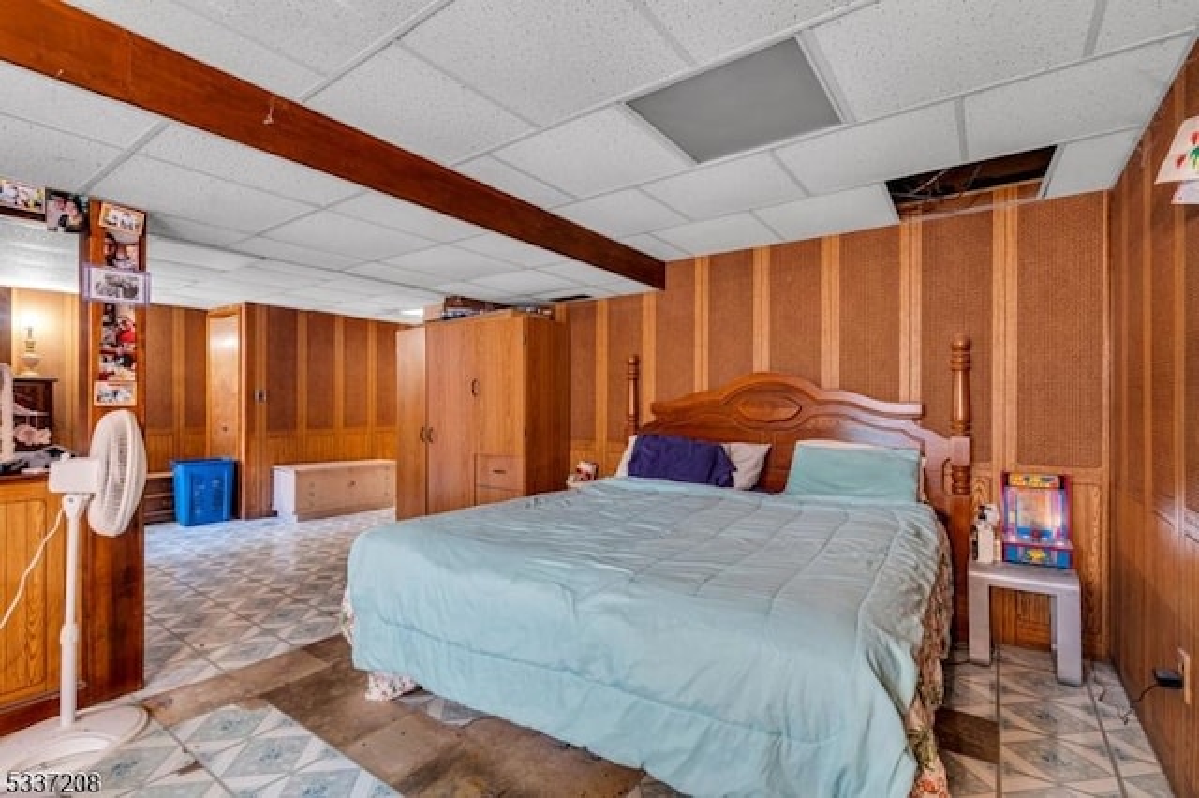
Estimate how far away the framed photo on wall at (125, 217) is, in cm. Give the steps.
Edge pixels: (98, 216), (145, 225)
Actual size ≈ 22.0 cm
Apparent size = sqrt((145 - 98)^2 + (225 - 216)^2) = 48 px
Focal length ≈ 580 px
Depth = focal length * actual size / apparent size = 580 * 22.0 / 48 = 265.8 cm
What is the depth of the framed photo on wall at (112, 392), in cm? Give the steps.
Edge pixels: (93, 394), (136, 394)
Actual size ≈ 19.2 cm
Apparent size = 136 - 93 = 43 px
Depth = focal length * actual size / apparent size = 580 * 19.2 / 43 = 259.0 cm
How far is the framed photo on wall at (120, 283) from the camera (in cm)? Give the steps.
Edge pixels: (81, 282), (150, 288)
Actual size ≈ 30.7 cm
Apparent size = sqrt((150 - 81)^2 + (288 - 282)^2) = 69 px
Depth = focal length * actual size / apparent size = 580 * 30.7 / 69 = 258.1 cm
